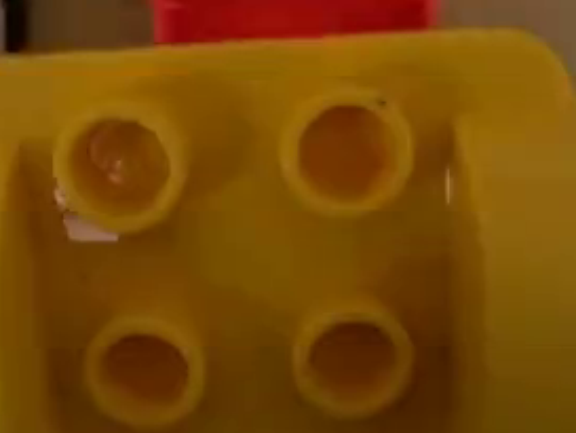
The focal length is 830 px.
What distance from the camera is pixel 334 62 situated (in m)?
0.065

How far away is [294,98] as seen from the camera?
0.064 m

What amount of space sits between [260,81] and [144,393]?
0.026 metres

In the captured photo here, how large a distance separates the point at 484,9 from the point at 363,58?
4.9 cm

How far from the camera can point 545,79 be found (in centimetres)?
6.5

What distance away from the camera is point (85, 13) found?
109 millimetres

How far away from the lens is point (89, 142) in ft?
0.200

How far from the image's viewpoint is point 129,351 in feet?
0.212

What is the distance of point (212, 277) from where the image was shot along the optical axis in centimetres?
6.4

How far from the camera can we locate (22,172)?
0.063 m

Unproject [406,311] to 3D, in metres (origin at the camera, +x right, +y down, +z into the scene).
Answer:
(0.009, 0.008, 0.064)

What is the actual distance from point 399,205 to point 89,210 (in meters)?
0.023

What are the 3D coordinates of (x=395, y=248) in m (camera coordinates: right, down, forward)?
(0.008, 0.003, 0.064)

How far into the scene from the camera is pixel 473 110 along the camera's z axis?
0.211ft

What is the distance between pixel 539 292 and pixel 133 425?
32 mm

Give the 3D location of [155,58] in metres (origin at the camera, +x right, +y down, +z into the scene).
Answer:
(-0.010, -0.012, 0.064)
